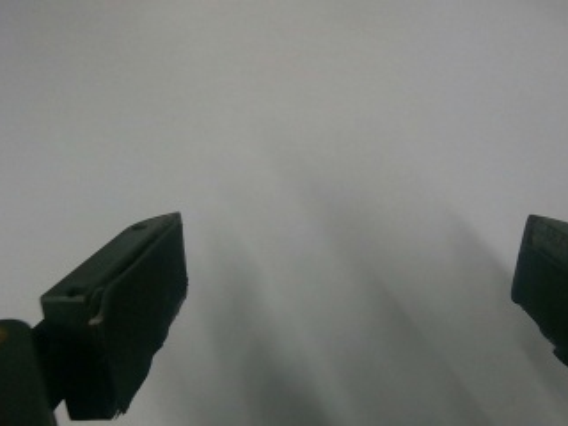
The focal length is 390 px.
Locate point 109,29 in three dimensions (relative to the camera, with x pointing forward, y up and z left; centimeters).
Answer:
(21.1, 9.8, 9.3)

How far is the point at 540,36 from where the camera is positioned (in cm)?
19.3

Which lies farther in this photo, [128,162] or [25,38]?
[25,38]

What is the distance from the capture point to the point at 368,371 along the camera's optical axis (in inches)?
4.73

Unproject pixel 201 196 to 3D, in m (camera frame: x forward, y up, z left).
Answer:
(0.156, 0.007, 0.032)

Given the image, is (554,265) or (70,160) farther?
(70,160)

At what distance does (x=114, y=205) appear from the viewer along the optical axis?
0.156m

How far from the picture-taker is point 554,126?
0.535 feet

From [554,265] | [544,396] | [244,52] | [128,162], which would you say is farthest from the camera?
[244,52]

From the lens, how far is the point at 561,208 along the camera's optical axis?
0.470ft

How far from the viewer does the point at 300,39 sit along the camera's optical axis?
0.200 m

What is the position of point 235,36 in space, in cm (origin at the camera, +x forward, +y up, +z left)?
(20.3, 9.2, 2.5)

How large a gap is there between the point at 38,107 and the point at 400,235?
0.173 m

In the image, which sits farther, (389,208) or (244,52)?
(244,52)

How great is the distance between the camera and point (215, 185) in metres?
0.158

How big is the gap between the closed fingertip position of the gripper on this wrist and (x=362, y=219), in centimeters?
3.8

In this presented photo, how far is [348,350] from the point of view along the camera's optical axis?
0.124m

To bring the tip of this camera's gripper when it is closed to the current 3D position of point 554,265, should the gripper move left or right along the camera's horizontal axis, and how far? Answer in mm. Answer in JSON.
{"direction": "right", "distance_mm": 39}

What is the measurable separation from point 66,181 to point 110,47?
0.083m

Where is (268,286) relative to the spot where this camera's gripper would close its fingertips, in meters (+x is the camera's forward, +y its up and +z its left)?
(0.025, -0.019, 0.022)

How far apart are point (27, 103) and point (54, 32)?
0.052 meters

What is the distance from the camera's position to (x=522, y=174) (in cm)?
15.2

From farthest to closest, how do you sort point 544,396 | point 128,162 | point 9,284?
point 128,162 > point 9,284 > point 544,396

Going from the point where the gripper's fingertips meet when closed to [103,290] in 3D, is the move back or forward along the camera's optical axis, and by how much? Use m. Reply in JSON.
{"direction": "back", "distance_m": 0.046}

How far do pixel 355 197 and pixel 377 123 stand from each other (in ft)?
0.134

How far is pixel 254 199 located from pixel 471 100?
0.364 feet

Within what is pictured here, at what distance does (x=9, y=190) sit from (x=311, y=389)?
14.2cm
